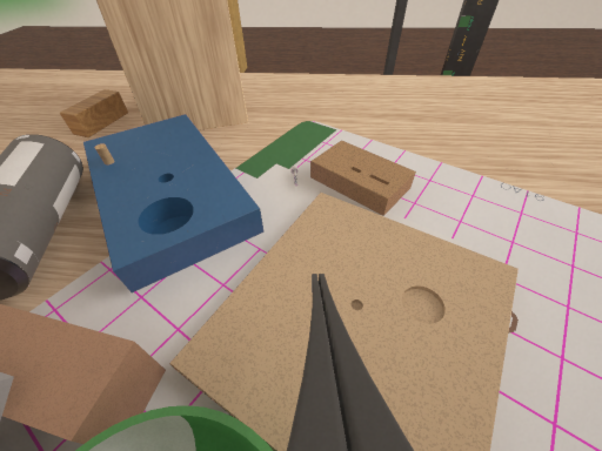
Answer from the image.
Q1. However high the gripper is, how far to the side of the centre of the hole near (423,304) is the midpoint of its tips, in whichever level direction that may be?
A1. 6.6cm.

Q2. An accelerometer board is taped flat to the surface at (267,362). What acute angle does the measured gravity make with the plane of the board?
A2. 90 deg.

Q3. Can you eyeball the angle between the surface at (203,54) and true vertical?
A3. 10 deg.

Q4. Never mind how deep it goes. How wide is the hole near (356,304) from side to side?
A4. 0.7cm.

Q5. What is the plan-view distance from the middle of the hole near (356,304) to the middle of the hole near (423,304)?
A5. 4.0cm.

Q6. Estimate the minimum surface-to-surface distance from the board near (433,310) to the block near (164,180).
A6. 2.0cm.

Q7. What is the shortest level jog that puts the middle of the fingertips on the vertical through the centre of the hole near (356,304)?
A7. 2.6cm.

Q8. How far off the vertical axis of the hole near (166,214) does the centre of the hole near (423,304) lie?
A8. 18.4cm.

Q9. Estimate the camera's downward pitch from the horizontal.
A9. 47 deg.

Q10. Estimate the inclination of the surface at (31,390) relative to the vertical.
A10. 90 deg.

